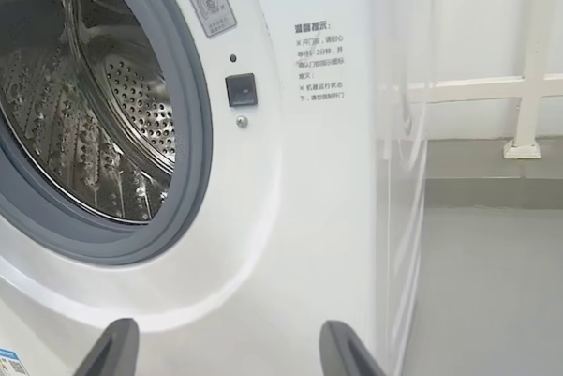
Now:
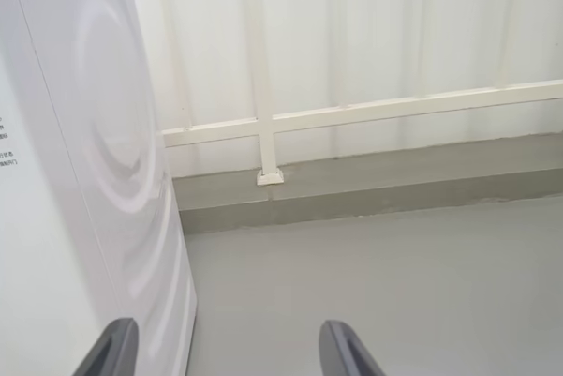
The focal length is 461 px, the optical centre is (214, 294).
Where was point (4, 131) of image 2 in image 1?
[341, 55]
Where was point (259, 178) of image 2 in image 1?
[507, 150]
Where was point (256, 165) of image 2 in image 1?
[503, 134]
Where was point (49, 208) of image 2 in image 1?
[364, 156]
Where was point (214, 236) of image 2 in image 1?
[440, 213]
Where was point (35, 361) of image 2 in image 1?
[283, 327]
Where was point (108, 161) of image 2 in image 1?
[406, 108]
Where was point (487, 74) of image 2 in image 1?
out of view
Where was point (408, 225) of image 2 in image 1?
out of view
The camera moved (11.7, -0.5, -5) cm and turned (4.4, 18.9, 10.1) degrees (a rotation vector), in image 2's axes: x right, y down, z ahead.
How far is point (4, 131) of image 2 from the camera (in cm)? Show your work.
Match in image 1: (341, 55)
Lens distortion: small
With the camera's turn undone = (341, 55) rotated by (-4.4, -18.9, -10.1) degrees = (147, 98)
Parallax in x = 147 - 4 = 143 px
Pixels from centre = 147 - 214 = -67 px
Depth = (focal length * move right - pixels from centre * move ahead) / parallax = (461 * 11.7 - (-67) * (-5)) / 143 = (5393.7 - 335) / 143 = 5058.7 / 143 = 35.4 cm
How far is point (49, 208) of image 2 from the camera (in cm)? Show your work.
Match in image 1: (364, 156)
Lens distortion: small
With the camera's turn undone = (364, 156) rotated by (-4.4, -18.9, -10.1) degrees = (185, 189)
Parallax in x = 185 - 49 = 136 px
Pixels from centre = 185 - 214 = -29 px
Depth = (focal length * move right - pixels from centre * move ahead) / parallax = (461 * 11.7 - (-29) * (-5)) / 136 = (5393.7 - 145) / 136 = 5248.7 / 136 = 38.6 cm
